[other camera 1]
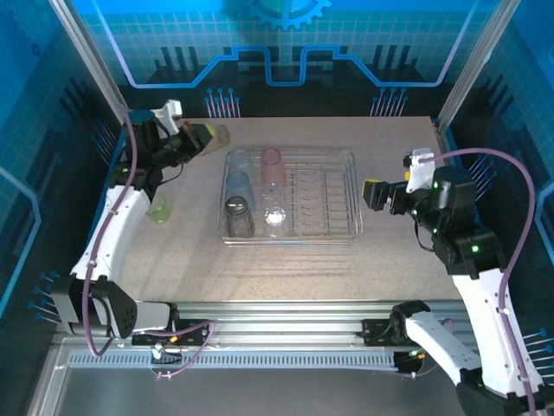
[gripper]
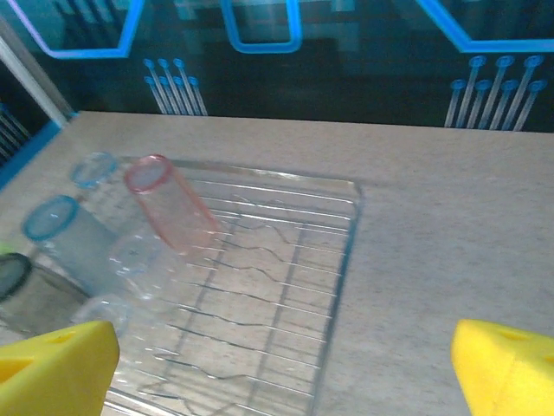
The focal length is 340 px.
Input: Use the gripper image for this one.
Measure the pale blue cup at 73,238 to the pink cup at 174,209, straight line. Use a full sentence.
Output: Taking depth into account, the pale blue cup at 73,238 and the pink cup at 174,209 are 12.1cm apart.
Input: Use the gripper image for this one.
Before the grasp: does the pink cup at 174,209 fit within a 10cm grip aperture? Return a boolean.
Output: true
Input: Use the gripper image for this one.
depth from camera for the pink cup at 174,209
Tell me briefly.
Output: The pink cup at 174,209 is at a depth of 43.4cm.
